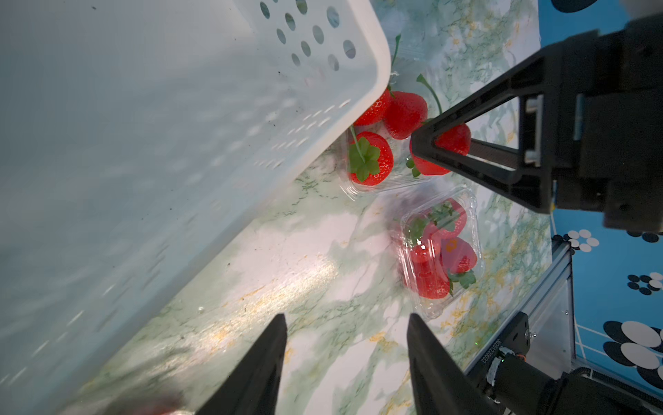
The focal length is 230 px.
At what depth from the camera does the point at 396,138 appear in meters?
0.209

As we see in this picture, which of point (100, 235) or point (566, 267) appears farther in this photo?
point (566, 267)

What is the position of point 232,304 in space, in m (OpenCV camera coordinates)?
(-0.077, 0.071, 0.163)

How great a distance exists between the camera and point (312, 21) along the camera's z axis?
0.119m

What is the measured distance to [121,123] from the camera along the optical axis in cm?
12.6

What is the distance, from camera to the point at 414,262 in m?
0.200

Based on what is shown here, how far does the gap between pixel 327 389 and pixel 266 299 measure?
0.105 m

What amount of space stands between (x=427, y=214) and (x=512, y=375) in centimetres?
28.7

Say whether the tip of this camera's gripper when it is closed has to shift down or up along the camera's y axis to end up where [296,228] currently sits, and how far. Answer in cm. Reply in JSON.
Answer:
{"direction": "up", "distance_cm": 2.6}

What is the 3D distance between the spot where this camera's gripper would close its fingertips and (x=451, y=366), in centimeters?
4.2

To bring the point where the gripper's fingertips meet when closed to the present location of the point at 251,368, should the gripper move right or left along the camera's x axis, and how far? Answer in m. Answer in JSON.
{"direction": "left", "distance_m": 0.026}

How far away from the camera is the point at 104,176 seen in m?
0.124

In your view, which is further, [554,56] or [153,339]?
[153,339]

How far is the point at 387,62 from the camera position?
0.363ft

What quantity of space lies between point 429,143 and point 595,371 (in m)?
0.738

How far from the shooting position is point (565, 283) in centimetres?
49.5

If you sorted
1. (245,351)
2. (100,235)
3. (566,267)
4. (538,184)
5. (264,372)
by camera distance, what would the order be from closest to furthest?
(264,372) < (538,184) < (100,235) < (245,351) < (566,267)

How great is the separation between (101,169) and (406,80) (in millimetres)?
241

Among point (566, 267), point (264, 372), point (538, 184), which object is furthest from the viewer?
point (566, 267)

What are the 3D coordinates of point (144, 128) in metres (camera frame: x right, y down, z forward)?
(-0.112, -0.036, 0.131)

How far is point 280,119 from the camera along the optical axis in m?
0.170

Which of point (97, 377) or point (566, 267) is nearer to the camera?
point (97, 377)

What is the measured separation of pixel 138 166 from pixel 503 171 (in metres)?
0.200

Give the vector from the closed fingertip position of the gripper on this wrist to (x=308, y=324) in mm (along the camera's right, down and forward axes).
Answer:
(-27, 50, 99)

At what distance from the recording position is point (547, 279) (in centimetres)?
44.8

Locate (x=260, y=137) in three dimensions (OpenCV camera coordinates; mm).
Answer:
(-57, -39, 164)

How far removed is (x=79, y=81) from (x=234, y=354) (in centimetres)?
17.6
